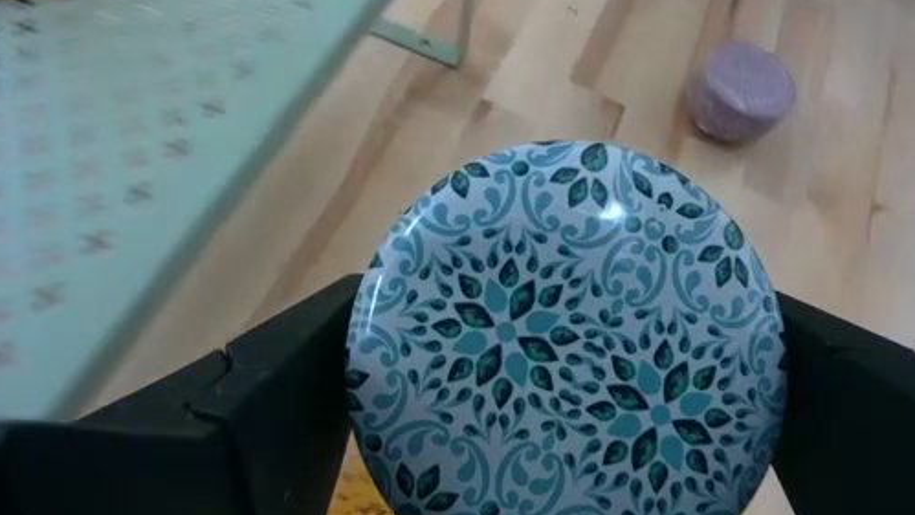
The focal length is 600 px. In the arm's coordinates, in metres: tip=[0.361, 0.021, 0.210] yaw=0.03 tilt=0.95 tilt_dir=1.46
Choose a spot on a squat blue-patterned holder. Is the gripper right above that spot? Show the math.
Squat blue-patterned holder: at (573, 328)
Spot straight below the gripper: (549, 301)
Error right in the image: about -0.004 m
Error up in the image: about -0.016 m
Image right, in the arm's axes = (cos(yaw), sin(yaw)) = (cos(0.03), sin(0.03)) = (1.000, 0.030)
Image up, in the arm's axes = (-sin(yaw), cos(yaw)) = (-0.030, 1.000)
Move = error right * image right + error up * image up = -0.004 * (1.000, 0.030) + (-0.016) * (-0.030, 1.000) = (-0.004, -0.016) m
New position = tip + move = (0.361, 0.021) + (-0.004, -0.016) = (0.357, 0.005) m
Distance to move = sqrt((-0.004)^2 + (-0.016)^2) = 0.016 m
Lined up (within 0.02 m)? 0.016 < 0.02, so yes
